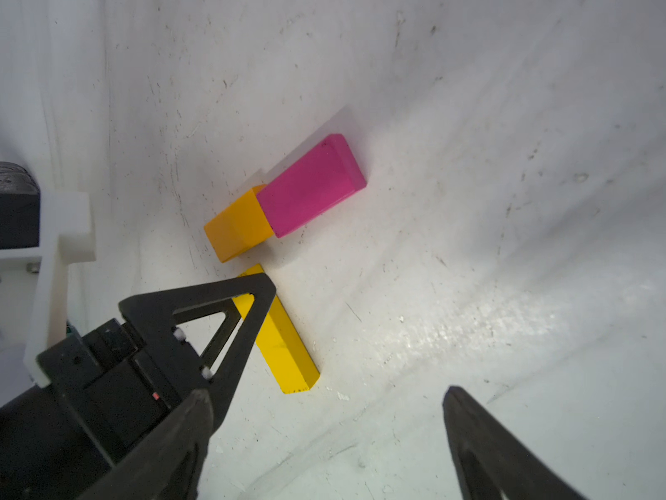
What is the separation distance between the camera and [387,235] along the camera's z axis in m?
0.15

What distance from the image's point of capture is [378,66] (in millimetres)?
127

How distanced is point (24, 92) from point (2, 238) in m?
0.33

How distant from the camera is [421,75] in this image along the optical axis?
0.396 ft

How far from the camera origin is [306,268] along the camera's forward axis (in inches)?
7.27

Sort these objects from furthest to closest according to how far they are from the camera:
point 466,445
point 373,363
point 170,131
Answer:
point 170,131 > point 373,363 > point 466,445

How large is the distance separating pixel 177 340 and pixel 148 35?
0.20 m

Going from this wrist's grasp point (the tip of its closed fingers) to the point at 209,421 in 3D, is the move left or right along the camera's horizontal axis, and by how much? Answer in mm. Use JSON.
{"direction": "left", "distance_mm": 40}

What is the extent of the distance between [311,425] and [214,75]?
0.824ft

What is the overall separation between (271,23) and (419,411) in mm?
223

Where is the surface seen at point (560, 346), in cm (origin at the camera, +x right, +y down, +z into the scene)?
(10.0, 4.0, 12.8)

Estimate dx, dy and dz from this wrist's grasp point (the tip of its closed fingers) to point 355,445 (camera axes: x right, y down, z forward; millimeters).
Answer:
(19, 88, 118)

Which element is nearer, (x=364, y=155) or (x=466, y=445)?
(x=466, y=445)

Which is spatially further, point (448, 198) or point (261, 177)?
point (261, 177)

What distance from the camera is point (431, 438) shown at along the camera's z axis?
0.582 ft

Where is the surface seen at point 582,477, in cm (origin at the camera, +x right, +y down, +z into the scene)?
(12.0, 10.2, 14.1)

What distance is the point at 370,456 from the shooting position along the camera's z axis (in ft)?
0.69

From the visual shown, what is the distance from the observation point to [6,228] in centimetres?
12.4

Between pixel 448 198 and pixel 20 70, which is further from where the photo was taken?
pixel 20 70

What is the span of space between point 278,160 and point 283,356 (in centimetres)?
12.5

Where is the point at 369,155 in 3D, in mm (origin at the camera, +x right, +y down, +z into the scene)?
(18, -45, 142)

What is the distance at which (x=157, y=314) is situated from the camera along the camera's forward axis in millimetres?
126

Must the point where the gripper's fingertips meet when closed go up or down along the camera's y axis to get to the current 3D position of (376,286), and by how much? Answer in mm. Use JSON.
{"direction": "up", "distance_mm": 30}

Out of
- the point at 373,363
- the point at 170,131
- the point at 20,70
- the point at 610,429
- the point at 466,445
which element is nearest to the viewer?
the point at 466,445

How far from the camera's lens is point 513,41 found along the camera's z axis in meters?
0.10

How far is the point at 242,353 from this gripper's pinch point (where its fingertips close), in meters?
0.07

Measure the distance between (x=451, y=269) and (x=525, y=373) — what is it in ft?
0.19
